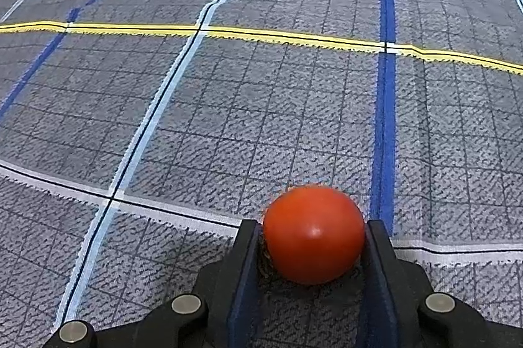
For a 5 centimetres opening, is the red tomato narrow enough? yes
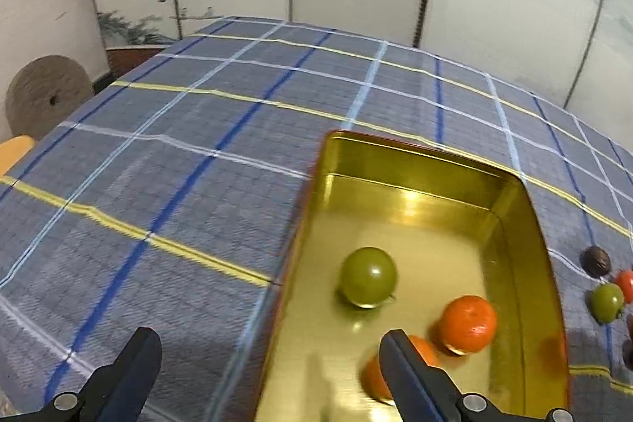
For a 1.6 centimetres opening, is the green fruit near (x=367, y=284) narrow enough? no
